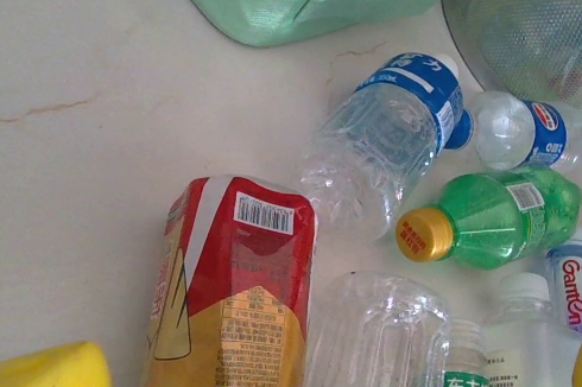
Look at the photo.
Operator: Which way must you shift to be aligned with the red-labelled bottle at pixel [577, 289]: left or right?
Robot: From the hand's current position, the red-labelled bottle at pixel [577, 289] is to the right.
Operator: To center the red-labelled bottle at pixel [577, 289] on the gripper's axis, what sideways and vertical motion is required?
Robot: The alignment correction needed for the red-labelled bottle at pixel [577, 289] in the gripper's own frame is 16.3 centimetres to the right and 12.4 centimetres down.
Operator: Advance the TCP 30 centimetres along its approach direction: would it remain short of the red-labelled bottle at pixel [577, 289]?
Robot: no
